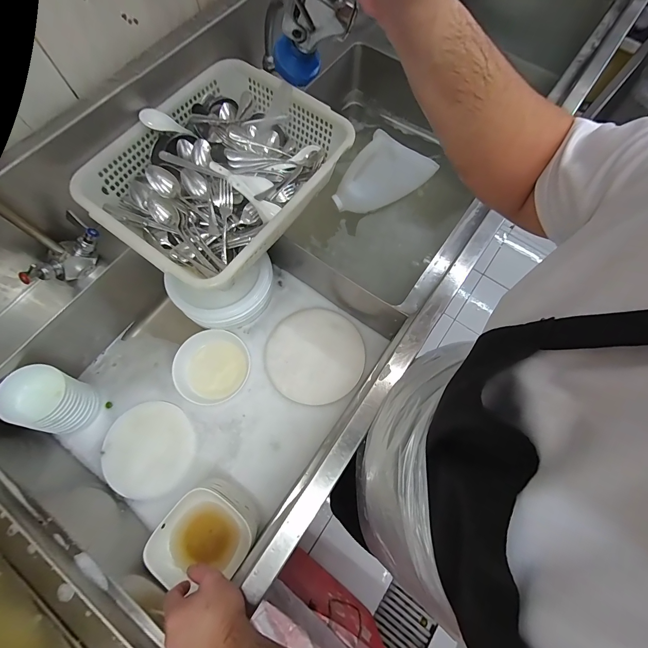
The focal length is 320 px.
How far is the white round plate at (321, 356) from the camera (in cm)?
73.6
